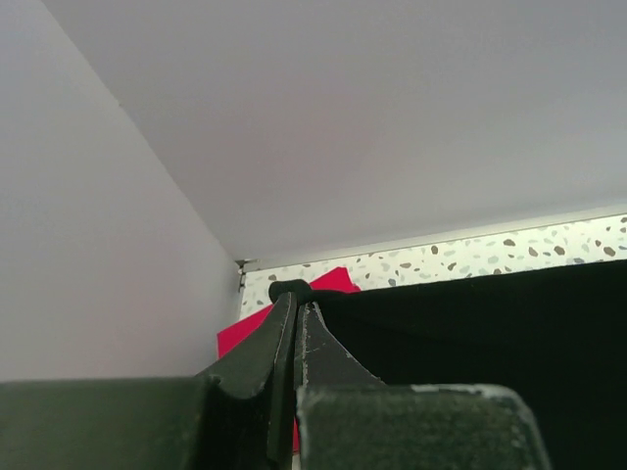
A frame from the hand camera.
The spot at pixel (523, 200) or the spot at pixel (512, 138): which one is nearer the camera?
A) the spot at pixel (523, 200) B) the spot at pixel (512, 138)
B)
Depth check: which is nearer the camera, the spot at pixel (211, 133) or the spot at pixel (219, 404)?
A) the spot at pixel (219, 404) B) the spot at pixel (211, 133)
A)
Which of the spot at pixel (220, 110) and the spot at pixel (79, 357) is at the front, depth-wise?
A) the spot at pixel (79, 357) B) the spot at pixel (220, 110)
A)
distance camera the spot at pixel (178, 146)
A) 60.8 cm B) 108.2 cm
A)
